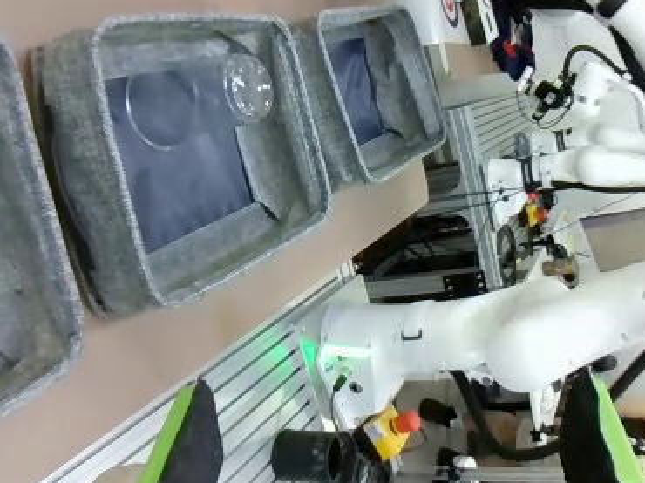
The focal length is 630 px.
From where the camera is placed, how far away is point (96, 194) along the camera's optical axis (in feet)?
1.43

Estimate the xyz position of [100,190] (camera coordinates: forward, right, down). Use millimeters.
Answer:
(434, -159, -36)

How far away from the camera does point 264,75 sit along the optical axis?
65.4cm

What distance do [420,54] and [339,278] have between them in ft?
1.34

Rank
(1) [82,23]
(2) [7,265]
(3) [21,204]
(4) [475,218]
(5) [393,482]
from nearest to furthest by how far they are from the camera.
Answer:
(3) [21,204] → (2) [7,265] → (1) [82,23] → (5) [393,482] → (4) [475,218]

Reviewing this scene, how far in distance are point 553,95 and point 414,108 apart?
1008mm

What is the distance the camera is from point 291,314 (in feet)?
3.24

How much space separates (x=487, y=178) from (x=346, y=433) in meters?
1.24

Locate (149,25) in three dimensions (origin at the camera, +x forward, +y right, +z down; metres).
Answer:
(0.470, -0.139, -0.170)

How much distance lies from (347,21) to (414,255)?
5.738 ft

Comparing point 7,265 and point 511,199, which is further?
point 511,199

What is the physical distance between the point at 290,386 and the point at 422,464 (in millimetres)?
457

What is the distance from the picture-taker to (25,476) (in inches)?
16.18

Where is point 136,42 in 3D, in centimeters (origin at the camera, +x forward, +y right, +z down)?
(52.3, -16.5, -17.4)

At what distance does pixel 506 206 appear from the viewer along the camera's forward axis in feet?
6.68

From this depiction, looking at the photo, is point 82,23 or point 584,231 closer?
point 82,23

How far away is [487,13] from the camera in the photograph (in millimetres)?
2251

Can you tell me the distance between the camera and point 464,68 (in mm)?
2039

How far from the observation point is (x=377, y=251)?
8.069 feet

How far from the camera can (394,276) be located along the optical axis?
2.35 metres

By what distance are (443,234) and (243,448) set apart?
1.68m

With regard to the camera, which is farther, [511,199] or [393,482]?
[511,199]

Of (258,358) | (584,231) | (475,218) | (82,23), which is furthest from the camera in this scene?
(584,231)
